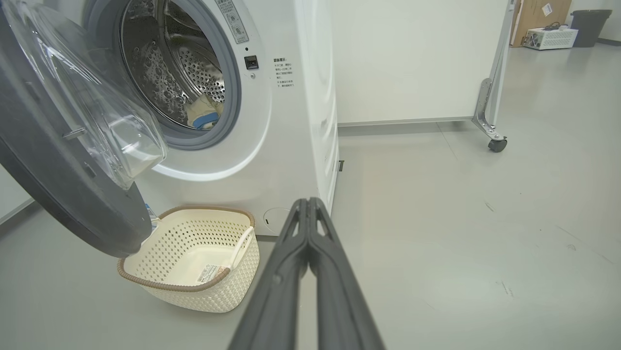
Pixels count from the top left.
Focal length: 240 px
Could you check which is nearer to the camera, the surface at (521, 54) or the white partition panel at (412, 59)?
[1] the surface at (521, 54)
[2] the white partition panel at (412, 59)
[2]
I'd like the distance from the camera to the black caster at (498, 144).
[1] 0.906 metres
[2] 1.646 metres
[1]
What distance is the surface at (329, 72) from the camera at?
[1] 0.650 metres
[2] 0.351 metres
[1]
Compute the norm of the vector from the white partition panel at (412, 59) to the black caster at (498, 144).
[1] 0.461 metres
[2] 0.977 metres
[1]
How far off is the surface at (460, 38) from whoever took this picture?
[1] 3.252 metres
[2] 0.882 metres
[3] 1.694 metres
[2]
